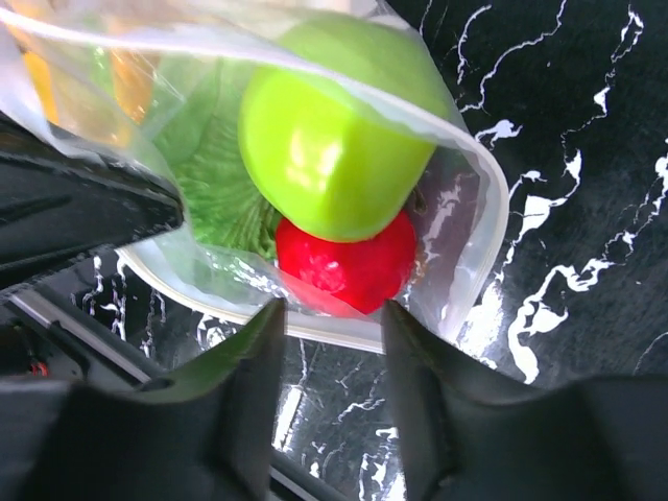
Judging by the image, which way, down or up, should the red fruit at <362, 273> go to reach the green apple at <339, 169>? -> up
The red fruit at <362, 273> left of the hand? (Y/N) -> N
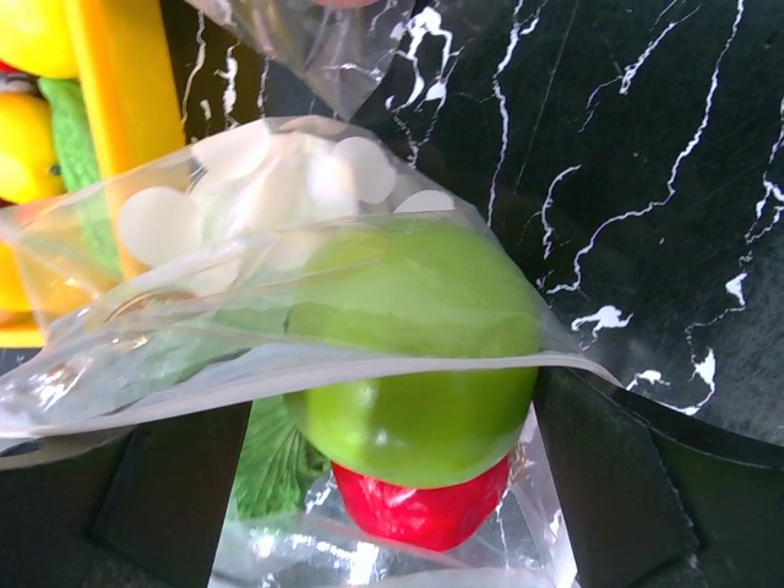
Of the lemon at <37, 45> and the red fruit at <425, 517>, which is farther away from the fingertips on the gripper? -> the lemon
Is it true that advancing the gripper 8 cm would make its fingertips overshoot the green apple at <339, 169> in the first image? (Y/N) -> Y
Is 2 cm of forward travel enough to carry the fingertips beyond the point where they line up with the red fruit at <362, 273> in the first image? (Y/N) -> N
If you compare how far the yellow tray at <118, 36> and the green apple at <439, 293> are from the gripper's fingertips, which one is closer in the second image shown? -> the green apple
